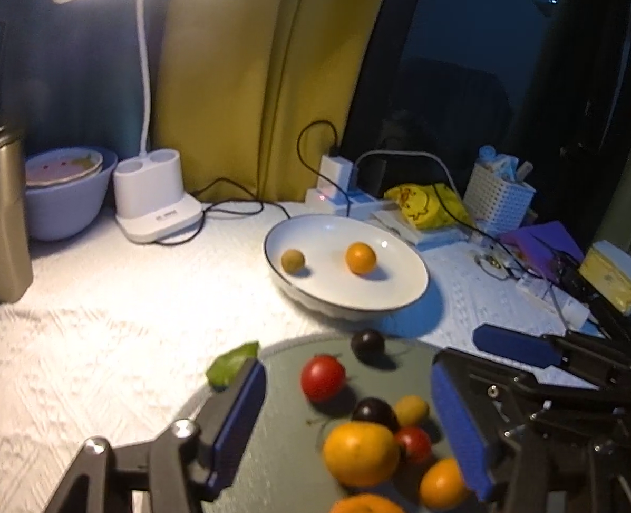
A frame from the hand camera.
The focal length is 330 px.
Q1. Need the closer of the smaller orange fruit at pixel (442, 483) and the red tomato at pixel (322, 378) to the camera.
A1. The smaller orange fruit.

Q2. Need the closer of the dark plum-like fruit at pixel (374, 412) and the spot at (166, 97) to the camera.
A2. The dark plum-like fruit at pixel (374, 412).

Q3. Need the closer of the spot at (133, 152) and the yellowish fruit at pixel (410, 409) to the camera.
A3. The yellowish fruit at pixel (410, 409).

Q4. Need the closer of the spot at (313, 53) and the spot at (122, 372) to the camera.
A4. The spot at (122, 372).

